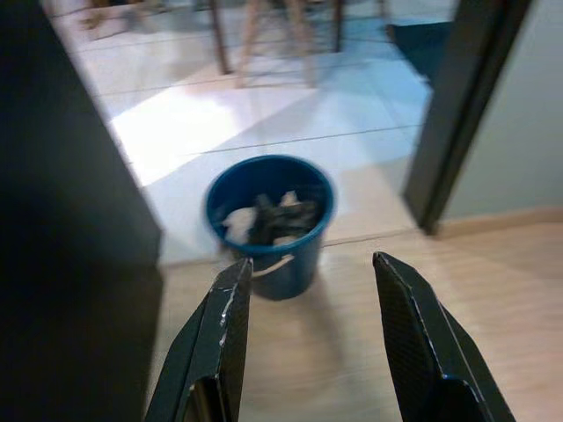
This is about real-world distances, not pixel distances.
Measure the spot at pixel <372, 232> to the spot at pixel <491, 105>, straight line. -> Roughly 18.0 in
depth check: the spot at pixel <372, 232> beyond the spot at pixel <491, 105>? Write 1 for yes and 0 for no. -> 1
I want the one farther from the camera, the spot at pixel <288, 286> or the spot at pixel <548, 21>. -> The spot at pixel <288, 286>
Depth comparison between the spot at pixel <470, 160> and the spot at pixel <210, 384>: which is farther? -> The spot at pixel <470, 160>
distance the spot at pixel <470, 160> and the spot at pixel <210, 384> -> Roughly 33.6 in
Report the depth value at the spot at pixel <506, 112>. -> Roughly 27.4 in
